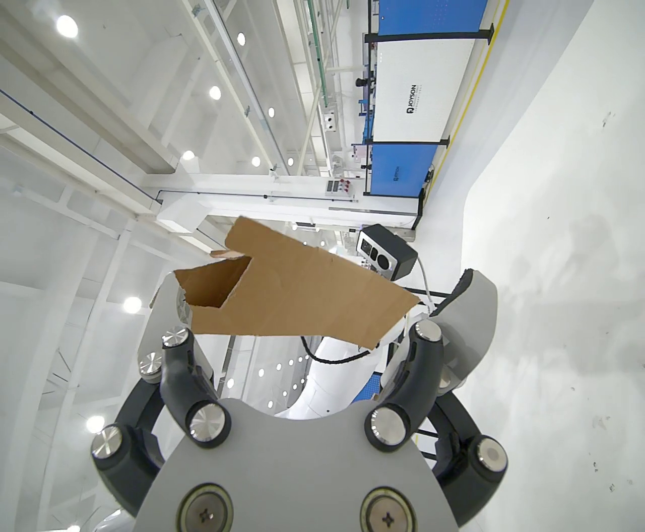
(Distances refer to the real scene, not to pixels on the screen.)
Q: distance between pixel (439, 362) and pixel (466, 392)? A rough figure will do. -> approximately 48 centimetres
What's the camera depth reading for pixel (439, 362)? A rough figure will do. -> approximately 8 centimetres
So how far is pixel (446, 389) from pixel (480, 446)? A rough figure will do. -> approximately 2 centimetres
So how far away from us is pixel (446, 389) in this picture? A rough figure will do. -> approximately 8 centimetres
Work out how far pixel (506, 46) is from the camera's viewpoint. A rough figure will do. -> approximately 162 centimetres
In this photo, does pixel (532, 262) lie less than 70 centimetres from the point the shot was taken from? -> yes
What's the spatial distance between pixel (506, 46) and pixel (532, 262)? A rough figure will do. -> approximately 246 centimetres
